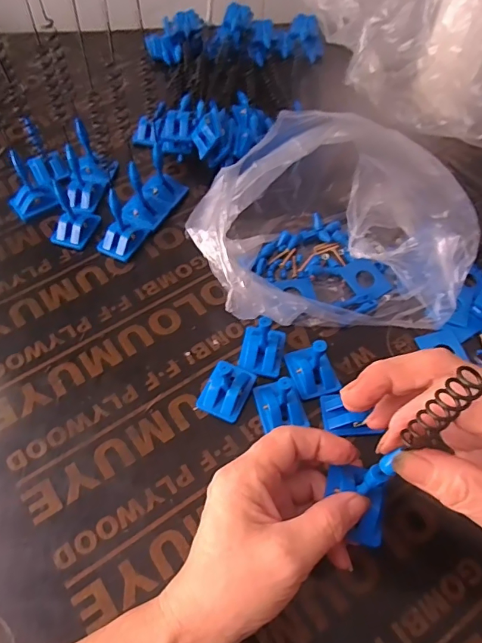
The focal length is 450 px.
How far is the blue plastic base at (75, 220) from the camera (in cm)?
42.2
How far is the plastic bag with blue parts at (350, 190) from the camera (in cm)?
36.3
